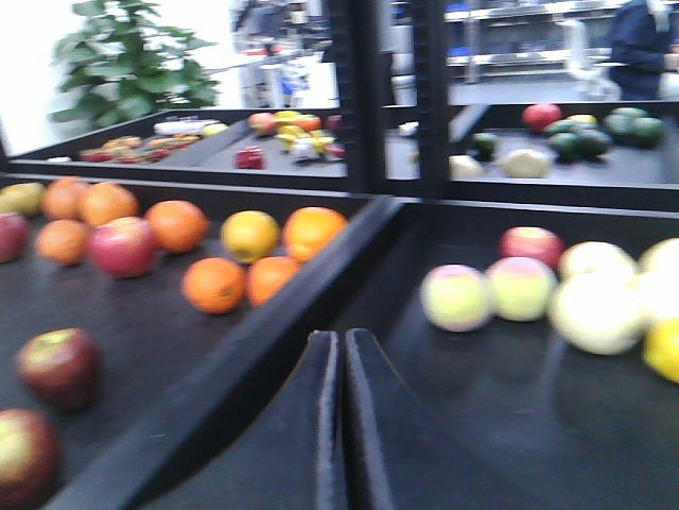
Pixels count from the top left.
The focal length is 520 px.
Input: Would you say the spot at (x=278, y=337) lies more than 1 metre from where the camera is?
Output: no
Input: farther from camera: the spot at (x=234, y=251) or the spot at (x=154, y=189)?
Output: spot at (x=154, y=189)
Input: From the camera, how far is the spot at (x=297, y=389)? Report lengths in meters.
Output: 0.090
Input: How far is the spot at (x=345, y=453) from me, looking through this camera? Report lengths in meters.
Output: 0.112
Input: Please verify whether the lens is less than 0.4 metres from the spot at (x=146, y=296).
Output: no
